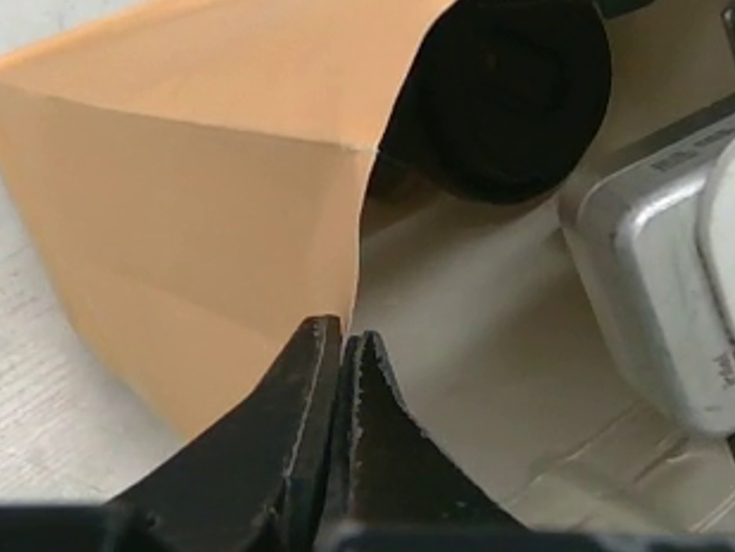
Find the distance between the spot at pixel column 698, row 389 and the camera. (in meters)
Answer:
The spot at pixel column 698, row 389 sits about 0.135m away.
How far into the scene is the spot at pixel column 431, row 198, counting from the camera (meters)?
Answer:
The camera is 0.413m from the spot at pixel column 431, row 198.
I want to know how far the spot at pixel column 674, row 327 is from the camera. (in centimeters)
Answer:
Roughly 13.2cm.
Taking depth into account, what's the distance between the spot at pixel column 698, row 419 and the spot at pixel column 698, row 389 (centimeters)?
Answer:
~0.5cm
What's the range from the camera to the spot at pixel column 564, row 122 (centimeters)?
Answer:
I'd say 32.1cm.
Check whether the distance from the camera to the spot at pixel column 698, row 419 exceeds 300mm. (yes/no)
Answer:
No.
